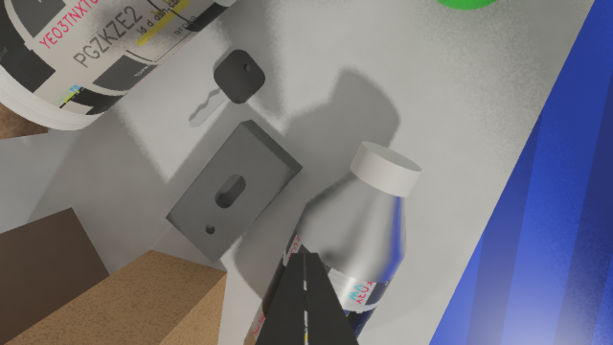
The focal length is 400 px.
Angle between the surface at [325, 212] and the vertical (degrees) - 40 degrees
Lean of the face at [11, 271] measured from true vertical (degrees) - 0 degrees
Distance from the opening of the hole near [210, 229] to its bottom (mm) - 3 mm
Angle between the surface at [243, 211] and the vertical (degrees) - 90 degrees
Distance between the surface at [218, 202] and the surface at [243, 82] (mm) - 67 mm
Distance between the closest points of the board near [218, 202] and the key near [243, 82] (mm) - 10 mm
